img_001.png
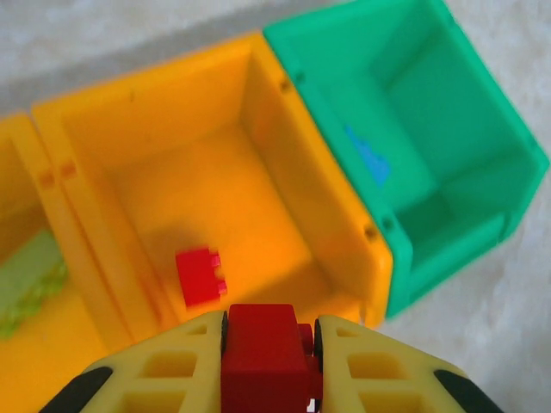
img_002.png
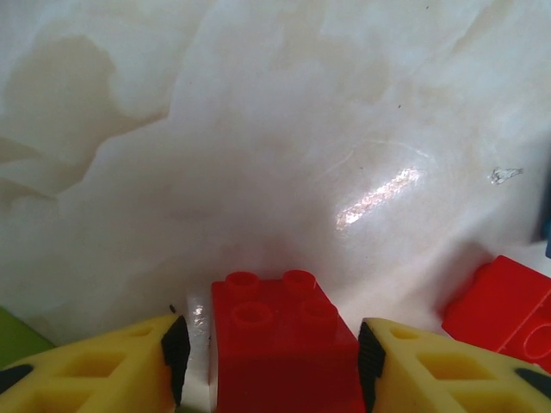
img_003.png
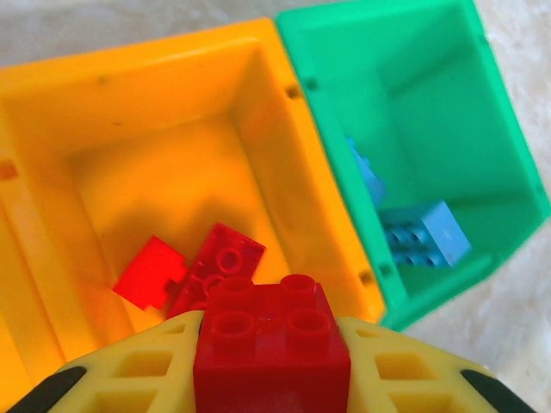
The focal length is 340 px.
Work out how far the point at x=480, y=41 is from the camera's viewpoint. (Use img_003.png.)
18.4 centimeters
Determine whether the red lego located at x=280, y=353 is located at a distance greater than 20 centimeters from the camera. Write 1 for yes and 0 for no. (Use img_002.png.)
0
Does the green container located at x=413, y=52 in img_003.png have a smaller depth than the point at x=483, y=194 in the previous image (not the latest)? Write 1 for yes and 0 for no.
0
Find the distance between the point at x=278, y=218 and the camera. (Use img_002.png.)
9.7 centimeters
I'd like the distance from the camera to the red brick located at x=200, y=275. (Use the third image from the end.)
19.1 centimeters
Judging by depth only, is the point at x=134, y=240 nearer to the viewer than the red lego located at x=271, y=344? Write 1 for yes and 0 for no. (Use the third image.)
0
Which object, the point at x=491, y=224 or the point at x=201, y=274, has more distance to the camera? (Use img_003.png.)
The point at x=491, y=224
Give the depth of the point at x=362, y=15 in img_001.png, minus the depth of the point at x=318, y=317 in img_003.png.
12.7 centimeters
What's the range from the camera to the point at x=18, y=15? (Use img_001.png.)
23.8 centimeters
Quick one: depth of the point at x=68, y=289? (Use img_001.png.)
20.4 centimeters
